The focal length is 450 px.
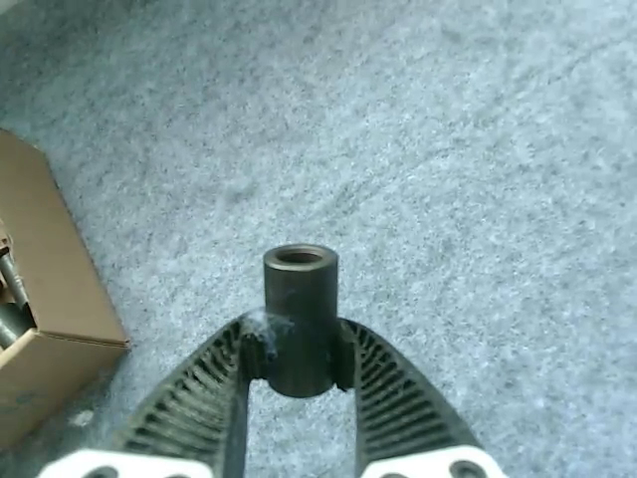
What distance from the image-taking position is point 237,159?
229 millimetres

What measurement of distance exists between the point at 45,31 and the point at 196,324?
10.18 inches

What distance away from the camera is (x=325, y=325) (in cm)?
10.8

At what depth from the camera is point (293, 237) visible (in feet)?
0.67

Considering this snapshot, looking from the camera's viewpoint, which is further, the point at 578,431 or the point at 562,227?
the point at 562,227

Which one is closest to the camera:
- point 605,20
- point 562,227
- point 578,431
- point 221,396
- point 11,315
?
point 221,396

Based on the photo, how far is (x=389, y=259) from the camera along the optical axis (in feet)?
0.62

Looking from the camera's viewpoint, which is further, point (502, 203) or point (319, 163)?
point (319, 163)

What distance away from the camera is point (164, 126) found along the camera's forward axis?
9.92 inches

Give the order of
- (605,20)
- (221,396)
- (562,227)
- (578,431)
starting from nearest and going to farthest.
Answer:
(221,396) → (578,431) → (562,227) → (605,20)

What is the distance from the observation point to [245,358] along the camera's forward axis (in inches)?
4.04

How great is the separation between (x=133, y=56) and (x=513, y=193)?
0.24 m

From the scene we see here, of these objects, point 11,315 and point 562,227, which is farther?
point 11,315

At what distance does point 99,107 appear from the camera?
10.79 inches

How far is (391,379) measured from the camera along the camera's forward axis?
96mm

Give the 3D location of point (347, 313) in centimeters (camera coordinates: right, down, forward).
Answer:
(0.7, 3.1, 18.6)

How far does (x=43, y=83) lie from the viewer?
0.979 ft

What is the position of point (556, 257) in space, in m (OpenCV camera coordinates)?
(0.085, 0.007, 0.170)

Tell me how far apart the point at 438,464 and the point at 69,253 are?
211mm

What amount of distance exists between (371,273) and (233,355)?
0.10 metres

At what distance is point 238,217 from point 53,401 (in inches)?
4.72

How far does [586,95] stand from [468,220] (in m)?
0.07

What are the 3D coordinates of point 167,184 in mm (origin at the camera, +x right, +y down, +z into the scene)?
(-86, -29, 238)
